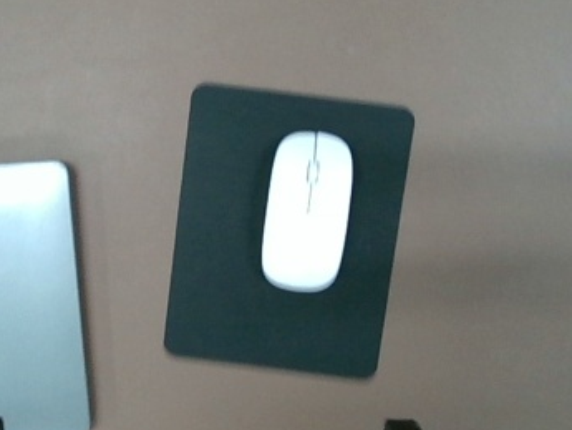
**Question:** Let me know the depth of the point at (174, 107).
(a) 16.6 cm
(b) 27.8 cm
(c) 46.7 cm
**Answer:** (c)

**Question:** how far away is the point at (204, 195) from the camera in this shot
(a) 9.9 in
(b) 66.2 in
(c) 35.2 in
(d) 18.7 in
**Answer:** (d)

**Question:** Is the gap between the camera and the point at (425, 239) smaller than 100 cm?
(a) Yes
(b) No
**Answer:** (a)

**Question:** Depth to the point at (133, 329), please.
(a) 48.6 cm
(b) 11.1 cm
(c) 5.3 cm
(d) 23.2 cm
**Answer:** (a)

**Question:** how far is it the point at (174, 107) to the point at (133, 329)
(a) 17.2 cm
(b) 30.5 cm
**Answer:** (a)

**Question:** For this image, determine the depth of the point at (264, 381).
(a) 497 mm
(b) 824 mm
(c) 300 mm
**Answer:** (a)

